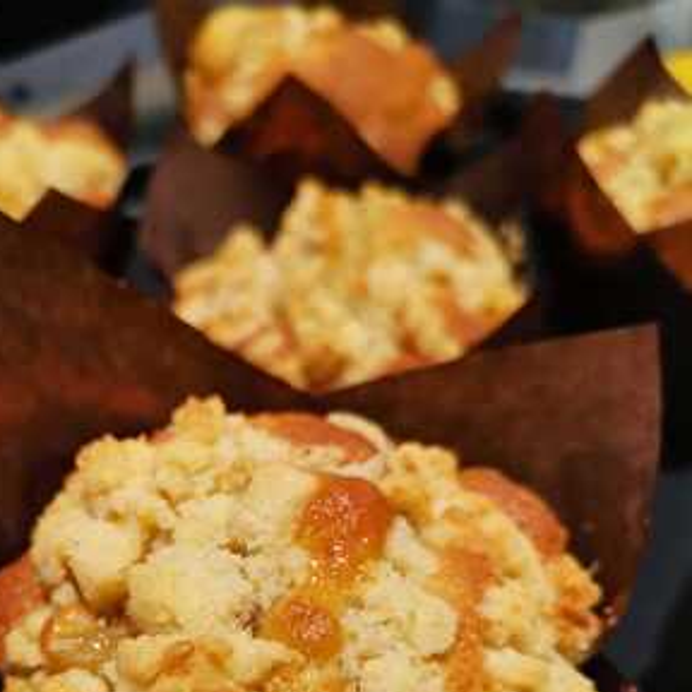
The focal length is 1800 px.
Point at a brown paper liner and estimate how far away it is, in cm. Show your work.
Location: (260, 203)
Endpoints: (150, 193), (529, 236)
Apparent size = sqrt((529 - 150)**2 + (236 - 193)**2) = 381 px
Actual size ~ 7.7 cm
Distance from the camera = focal length * actual size / apparent size = 1800 * 7.7 / 381 = 36.4 cm
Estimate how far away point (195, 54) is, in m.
0.420
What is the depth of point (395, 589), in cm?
23.6
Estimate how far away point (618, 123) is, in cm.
35.2
